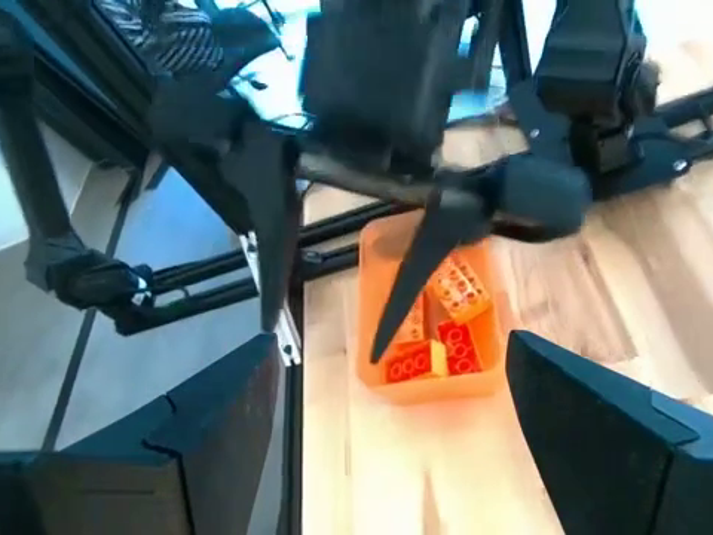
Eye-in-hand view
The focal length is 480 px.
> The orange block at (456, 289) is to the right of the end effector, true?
yes
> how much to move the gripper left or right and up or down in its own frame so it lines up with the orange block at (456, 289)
right by 0.087 m and down by 0.122 m
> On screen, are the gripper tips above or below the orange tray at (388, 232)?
below
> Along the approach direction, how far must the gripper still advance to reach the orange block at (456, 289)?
0.323 m
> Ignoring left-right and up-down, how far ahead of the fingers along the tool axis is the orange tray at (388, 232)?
0.397 m
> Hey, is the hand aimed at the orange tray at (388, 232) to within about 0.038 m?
no
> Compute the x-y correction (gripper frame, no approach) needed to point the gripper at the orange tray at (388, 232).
right by 0.027 m and down by 0.088 m
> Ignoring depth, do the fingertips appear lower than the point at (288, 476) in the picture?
no
